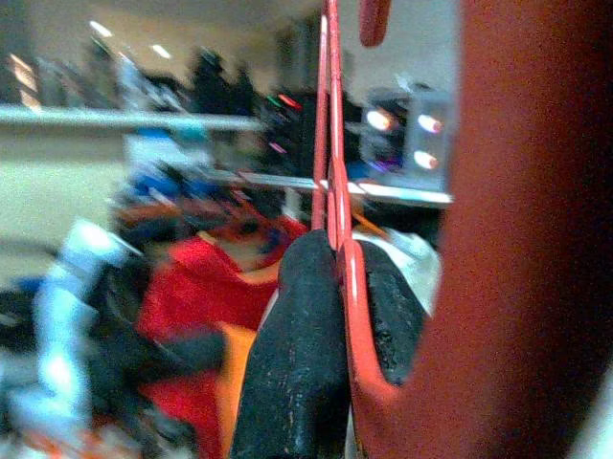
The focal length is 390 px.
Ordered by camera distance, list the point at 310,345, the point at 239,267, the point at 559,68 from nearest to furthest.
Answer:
1. the point at 559,68
2. the point at 310,345
3. the point at 239,267

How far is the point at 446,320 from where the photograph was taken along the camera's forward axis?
54 mm

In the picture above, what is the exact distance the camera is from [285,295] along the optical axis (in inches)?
2.77

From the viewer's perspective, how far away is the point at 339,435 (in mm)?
60

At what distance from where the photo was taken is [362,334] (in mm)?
61

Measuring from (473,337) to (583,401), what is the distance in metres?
0.018

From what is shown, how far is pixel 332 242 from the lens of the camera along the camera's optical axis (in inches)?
3.64

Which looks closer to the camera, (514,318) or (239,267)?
(514,318)

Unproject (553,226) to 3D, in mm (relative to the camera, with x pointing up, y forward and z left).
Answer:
(0, 50, -32)

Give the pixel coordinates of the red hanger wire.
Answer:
[334, 190]

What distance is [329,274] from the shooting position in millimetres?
76

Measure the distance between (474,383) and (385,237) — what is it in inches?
23.37

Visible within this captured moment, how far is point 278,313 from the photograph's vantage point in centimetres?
6.6

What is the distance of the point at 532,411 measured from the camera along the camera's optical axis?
5.3cm

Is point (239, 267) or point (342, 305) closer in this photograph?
point (342, 305)

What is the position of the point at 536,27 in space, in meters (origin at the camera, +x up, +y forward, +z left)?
(0.018, 0.035, -0.021)
